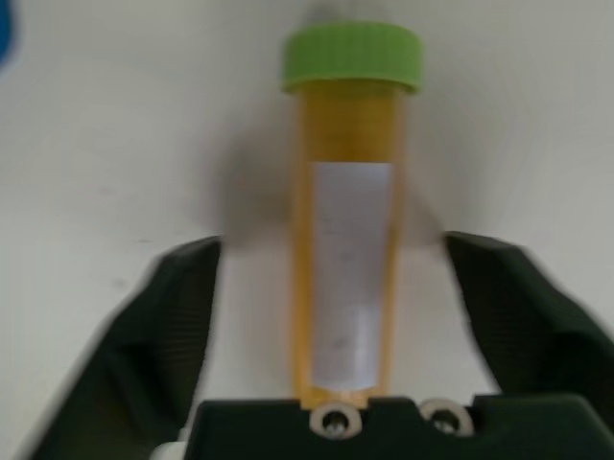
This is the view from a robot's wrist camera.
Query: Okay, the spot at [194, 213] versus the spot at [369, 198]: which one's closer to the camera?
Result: the spot at [369, 198]
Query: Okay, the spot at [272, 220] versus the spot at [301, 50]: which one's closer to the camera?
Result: the spot at [301, 50]
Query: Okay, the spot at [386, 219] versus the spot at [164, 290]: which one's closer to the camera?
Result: the spot at [164, 290]
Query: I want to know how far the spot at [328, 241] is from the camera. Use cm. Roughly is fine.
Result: 9 centimetres
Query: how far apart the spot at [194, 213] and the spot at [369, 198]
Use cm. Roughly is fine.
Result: 5 centimetres
